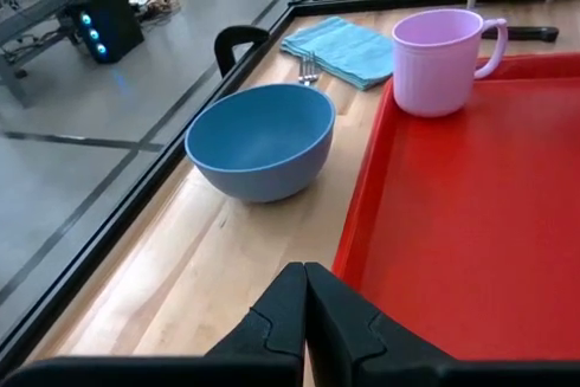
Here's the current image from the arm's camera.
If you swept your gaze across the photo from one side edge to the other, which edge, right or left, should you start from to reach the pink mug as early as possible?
Right.
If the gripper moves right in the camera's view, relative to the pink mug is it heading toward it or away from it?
Toward it.
